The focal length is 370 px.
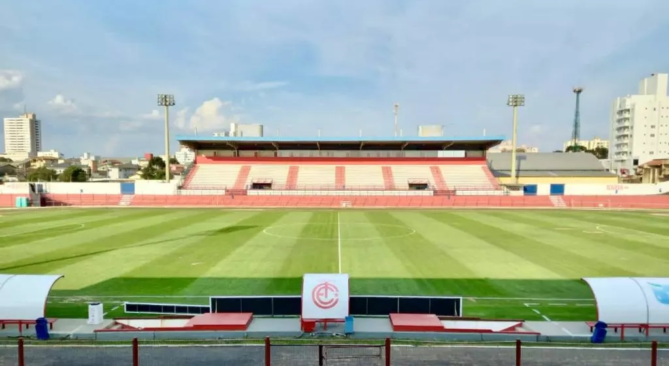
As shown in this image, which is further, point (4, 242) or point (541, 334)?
point (4, 242)

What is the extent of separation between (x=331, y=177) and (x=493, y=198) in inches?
1020

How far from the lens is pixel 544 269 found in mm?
19031

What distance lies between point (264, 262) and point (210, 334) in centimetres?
940

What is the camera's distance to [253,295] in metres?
13.6

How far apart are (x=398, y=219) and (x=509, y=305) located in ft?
82.4

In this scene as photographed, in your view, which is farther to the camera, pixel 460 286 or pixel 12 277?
pixel 460 286

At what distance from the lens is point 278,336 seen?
425 inches

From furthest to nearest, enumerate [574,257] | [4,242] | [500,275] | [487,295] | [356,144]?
[356,144], [4,242], [574,257], [500,275], [487,295]

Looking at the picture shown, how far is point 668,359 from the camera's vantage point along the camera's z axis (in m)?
9.43

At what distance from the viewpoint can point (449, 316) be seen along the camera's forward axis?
1220cm

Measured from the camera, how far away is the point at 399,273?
18.2m

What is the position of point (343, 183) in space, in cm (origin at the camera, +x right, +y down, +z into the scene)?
(149, 17, 6228)

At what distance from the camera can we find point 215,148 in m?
69.1

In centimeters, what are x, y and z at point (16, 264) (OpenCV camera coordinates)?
(-1707, 437, 1986)

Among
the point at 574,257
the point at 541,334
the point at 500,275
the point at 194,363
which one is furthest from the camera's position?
the point at 574,257

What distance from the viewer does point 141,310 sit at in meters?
12.9

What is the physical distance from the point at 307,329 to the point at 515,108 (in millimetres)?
69781

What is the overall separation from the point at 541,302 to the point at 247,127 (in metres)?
64.1

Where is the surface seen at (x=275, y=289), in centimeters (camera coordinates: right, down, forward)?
(-253, 454, 1581)

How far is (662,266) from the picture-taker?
19.5m

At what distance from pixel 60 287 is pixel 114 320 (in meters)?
6.36

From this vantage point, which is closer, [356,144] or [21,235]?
[21,235]
